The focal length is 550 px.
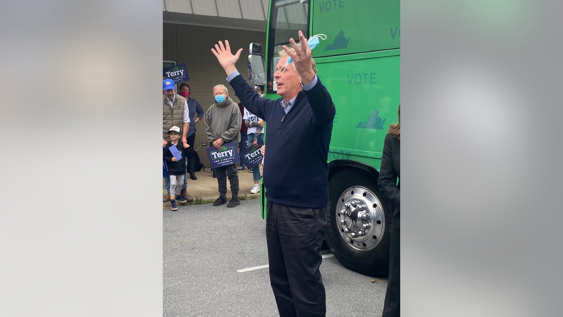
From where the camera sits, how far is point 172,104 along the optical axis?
8906 mm

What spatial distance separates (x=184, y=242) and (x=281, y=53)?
12.2 ft

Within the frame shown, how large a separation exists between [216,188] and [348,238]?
605cm

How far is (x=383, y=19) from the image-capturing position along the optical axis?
4.73 metres

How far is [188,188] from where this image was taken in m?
10.8

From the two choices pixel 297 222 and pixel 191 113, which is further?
pixel 191 113

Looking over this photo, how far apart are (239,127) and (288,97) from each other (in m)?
5.86

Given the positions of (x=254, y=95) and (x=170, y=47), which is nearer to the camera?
(x=254, y=95)

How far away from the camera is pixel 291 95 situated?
10.5ft

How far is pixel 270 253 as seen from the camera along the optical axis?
3293 millimetres

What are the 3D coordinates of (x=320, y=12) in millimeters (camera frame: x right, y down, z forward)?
(401, -1493, 5590)

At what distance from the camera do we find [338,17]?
5.31 metres

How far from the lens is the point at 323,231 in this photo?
10.7 ft

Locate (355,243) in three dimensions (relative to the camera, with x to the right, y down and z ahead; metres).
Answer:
(0.69, 0.79, 5.06)

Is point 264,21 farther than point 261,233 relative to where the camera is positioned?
Yes

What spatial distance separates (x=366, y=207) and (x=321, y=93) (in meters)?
2.37

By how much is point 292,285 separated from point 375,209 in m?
1.84

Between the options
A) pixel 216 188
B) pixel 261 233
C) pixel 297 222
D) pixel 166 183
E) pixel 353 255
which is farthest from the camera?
pixel 216 188

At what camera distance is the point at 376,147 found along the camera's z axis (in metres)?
4.76

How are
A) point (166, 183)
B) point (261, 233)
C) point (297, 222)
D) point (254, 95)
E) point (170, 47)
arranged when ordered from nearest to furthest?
point (297, 222) → point (254, 95) → point (261, 233) → point (166, 183) → point (170, 47)

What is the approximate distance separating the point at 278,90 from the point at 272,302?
6.55 feet

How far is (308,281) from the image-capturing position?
3.13m

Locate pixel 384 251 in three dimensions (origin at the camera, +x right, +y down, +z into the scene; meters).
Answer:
(0.90, 0.81, 4.77)
